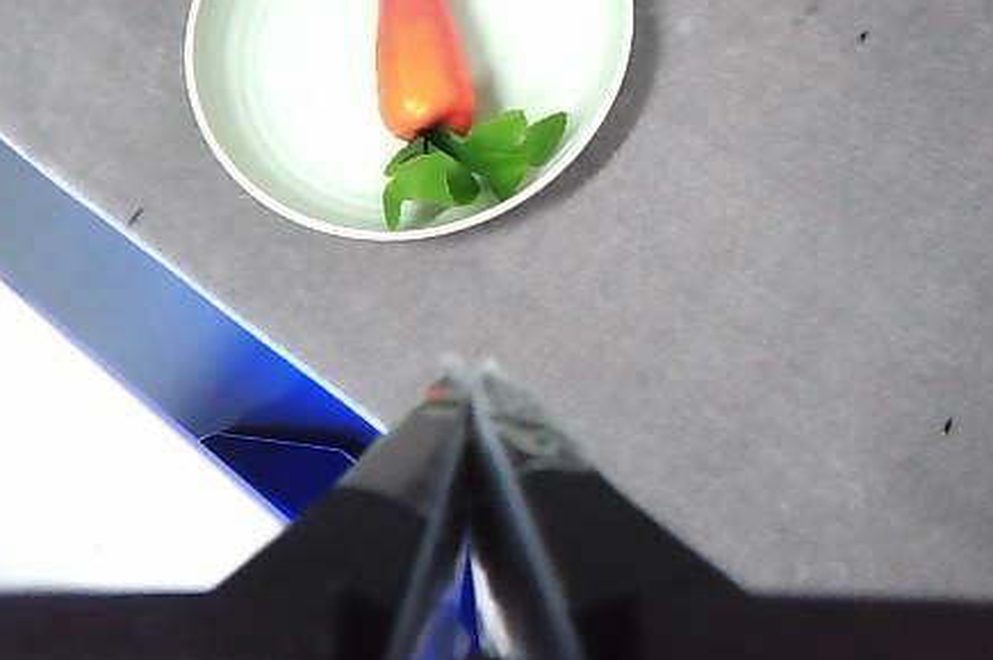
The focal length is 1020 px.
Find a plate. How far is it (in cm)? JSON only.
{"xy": [283, 10], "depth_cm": 48.5}
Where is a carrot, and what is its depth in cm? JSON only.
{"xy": [424, 85], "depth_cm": 42.0}
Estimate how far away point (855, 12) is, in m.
0.448
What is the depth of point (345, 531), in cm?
8.8
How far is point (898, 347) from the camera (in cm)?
39.9
